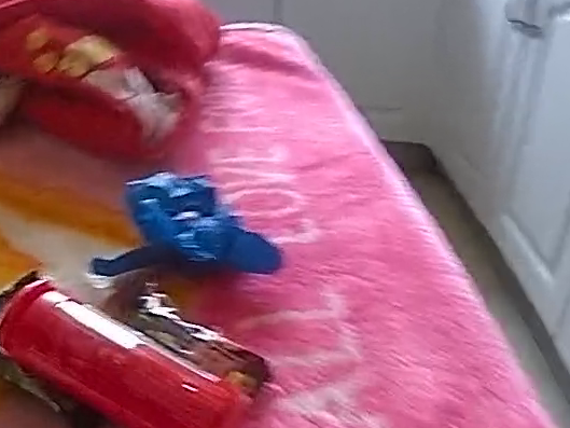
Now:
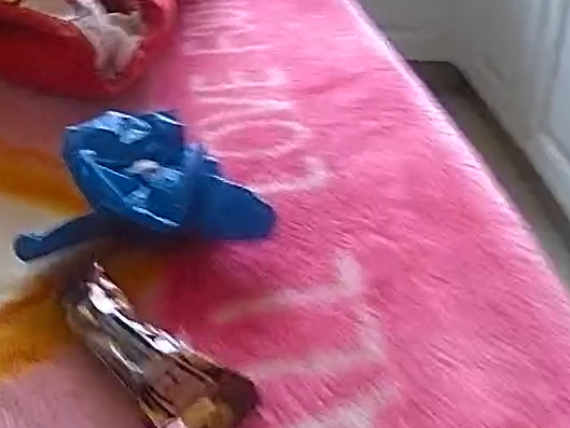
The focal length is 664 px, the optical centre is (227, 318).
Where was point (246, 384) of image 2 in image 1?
[263, 364]
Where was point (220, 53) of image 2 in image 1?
[232, 131]
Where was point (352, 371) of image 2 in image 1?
[336, 364]
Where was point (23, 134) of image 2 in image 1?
[77, 184]
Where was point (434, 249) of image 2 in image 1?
[396, 288]
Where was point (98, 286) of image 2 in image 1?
[153, 297]
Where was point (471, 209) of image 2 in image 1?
[425, 262]
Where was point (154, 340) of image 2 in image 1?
[198, 333]
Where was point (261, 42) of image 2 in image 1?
[265, 124]
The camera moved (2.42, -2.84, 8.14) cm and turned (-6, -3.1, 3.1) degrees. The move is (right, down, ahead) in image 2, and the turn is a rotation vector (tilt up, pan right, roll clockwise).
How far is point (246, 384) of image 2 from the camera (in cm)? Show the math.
Match in image 1: (263, 364)
Lens distortion: small
With the camera's turn undone = (263, 364) rotated by (6, 3.1, -3.1) degrees = (300, 291)
Shift in y = 291 - 384 = -93 px
Pixels from centre = 291 - 318 = -27 px
Depth = (focal length · move down - pixels from centre · move ahead) / shift = (664 · (-2.84) - (-27) · 8.14) / (-93) = (-1885.76 - (-219.78)) / (-93) = -1665.98 / (-93) = 17.9 cm
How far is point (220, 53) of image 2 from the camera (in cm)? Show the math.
Match in image 1: (232, 131)
Lens distortion: too large to triangulate
Estimated depth ≈ 36.9 cm
